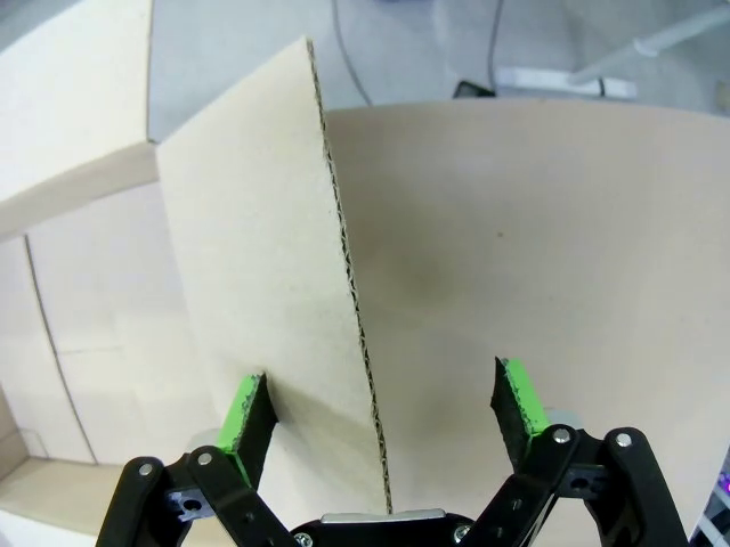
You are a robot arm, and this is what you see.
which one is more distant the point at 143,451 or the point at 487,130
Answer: The point at 143,451
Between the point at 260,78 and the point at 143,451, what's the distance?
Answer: 35.0 cm
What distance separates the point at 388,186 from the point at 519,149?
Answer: 9.7 cm
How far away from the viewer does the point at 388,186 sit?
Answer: 27.9 cm
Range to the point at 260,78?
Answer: 12.3 cm
